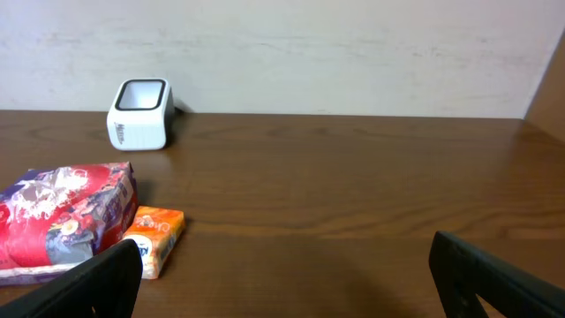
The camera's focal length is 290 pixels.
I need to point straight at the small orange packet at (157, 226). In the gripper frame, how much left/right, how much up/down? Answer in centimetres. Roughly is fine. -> Left: 12 centimetres, then down: 11 centimetres.
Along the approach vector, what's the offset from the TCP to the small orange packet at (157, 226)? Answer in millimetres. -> 154 millimetres.
